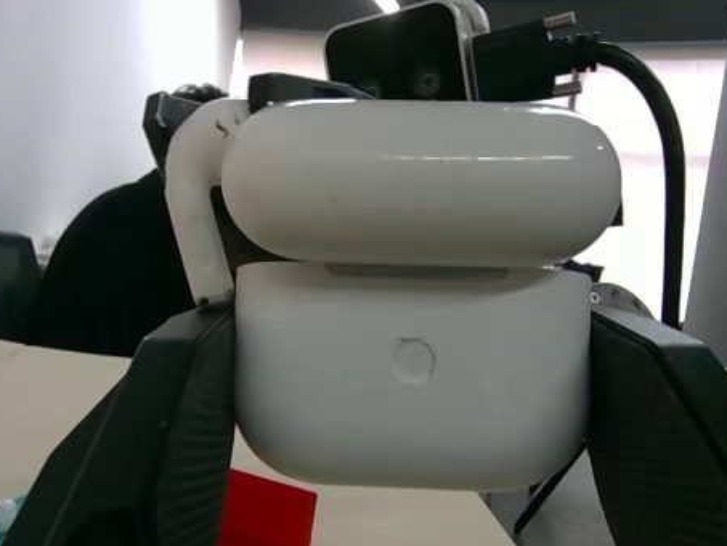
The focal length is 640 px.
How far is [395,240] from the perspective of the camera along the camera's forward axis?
0.257 ft

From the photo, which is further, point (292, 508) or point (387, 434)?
point (292, 508)

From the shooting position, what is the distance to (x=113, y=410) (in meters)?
0.067

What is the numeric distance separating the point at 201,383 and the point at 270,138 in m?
0.031

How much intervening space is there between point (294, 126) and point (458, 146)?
2.0cm

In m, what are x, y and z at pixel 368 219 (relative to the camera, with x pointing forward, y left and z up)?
(0.077, -0.001, 0.007)

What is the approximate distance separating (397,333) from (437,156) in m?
0.024

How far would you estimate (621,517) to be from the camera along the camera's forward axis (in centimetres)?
7.8

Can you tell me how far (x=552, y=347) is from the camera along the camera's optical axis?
84 mm

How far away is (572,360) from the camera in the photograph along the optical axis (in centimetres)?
8.5

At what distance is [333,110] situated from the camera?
0.080 metres

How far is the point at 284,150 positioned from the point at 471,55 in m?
0.121

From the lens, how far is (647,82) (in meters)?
0.179

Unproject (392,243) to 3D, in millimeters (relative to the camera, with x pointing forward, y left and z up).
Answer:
(79, -4, 4)

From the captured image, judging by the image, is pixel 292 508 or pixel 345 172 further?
pixel 292 508

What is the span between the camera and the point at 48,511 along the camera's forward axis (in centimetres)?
6.0

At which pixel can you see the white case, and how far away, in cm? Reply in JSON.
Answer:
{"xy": [411, 378], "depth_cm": 8.4}
